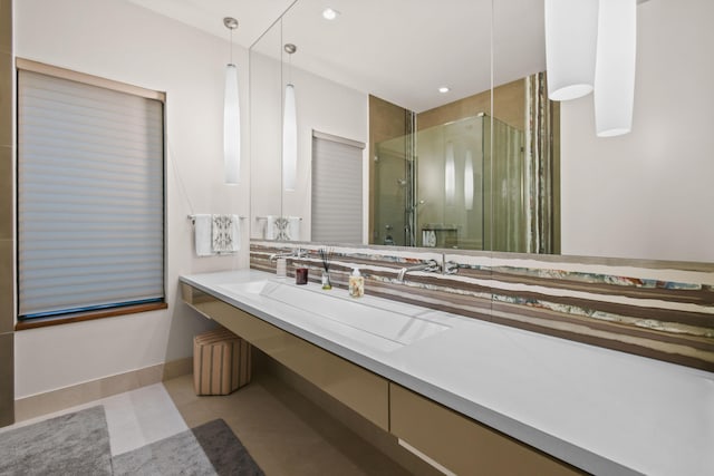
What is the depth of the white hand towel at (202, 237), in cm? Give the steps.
Endpoints: (201, 214), (203, 256)
Physical size ≈ 30.4 cm
Size in the image = √((203 − 201)² + (256 − 214)²) = 42 px
Focal length ≈ 330 px
Distance from the camera = focal length × physical size / size in the image = 330 × 30.4 / 42 = 238.9 cm
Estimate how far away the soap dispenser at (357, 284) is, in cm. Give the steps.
Endpoints: (356, 267), (356, 297)
Physical size ≈ 14.2 cm
Size in the image = 297 − 267 = 30 px
Distance from the camera = focal length × physical size / size in the image = 330 × 14.2 / 30 = 156.2 cm
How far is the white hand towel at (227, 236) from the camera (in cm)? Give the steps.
Endpoints: (225, 215), (225, 253)
Physical size ≈ 28.8 cm
Size in the image = 253 − 215 = 38 px
Distance from the camera = focal length × physical size / size in the image = 330 × 28.8 / 38 = 250.1 cm
